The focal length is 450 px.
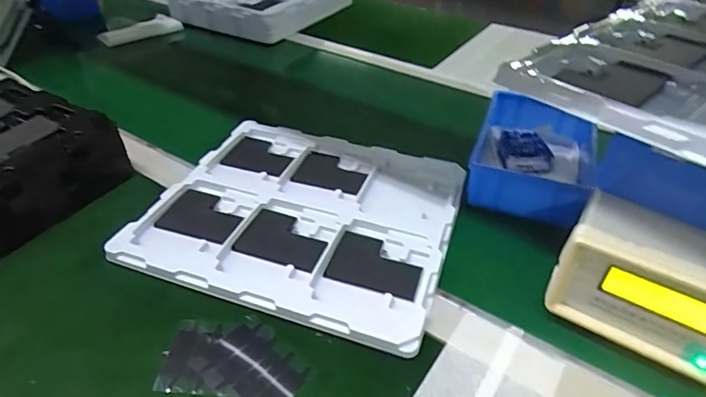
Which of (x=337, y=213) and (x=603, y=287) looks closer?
(x=603, y=287)

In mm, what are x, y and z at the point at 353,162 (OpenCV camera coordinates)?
(1, -47, 593)

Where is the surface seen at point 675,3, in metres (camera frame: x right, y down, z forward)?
(0.371, -0.224, 0.517)

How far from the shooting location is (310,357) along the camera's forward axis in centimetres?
37.9

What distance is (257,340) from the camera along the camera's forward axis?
15.38 inches

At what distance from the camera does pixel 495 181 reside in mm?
501

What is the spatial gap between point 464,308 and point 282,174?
10.71 inches

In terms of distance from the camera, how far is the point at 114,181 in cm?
53.7

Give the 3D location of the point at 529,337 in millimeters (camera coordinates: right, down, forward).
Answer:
(156, 123, 400)

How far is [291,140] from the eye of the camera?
0.630 metres

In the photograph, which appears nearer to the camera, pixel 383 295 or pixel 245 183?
pixel 383 295

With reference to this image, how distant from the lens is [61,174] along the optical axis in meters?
0.488

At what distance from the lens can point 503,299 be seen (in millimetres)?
506

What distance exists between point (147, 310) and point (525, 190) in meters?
0.401

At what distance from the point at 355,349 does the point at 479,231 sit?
22.3 cm

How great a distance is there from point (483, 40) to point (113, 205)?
0.728m

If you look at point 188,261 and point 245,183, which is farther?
point 245,183

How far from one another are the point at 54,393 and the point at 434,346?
11.99 inches

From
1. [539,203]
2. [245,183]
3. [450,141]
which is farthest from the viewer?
[450,141]

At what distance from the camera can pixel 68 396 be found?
1.133ft

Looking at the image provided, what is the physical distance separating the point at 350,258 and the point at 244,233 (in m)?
0.121

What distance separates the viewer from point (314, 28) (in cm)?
109.4

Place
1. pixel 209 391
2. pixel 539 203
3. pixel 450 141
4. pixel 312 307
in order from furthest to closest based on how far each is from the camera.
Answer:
pixel 450 141, pixel 539 203, pixel 312 307, pixel 209 391
